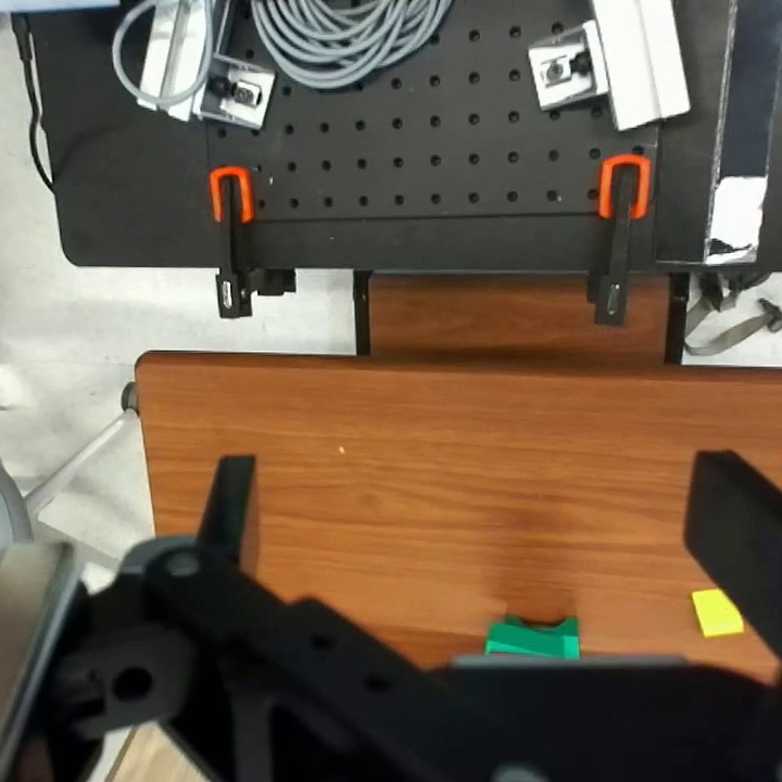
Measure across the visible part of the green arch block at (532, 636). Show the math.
Physical size ≈ 7.5 cm
Endpoints: (488, 635), (578, 638)
Apparent size = sqrt((578 - 488)^2 + (638 - 635)^2) = 90 px
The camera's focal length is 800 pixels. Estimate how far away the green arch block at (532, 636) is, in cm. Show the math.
Depth = focal length * physical size / apparent size = 800 * 7.5 / 90 = 66.7 cm
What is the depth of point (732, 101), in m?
0.491
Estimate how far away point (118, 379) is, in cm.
159.3
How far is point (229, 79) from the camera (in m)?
0.568
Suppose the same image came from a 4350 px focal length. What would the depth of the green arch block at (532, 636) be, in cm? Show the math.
Depth = focal length * physical size / apparent size = 4350 * 7.5 / 90 = 362.5 cm
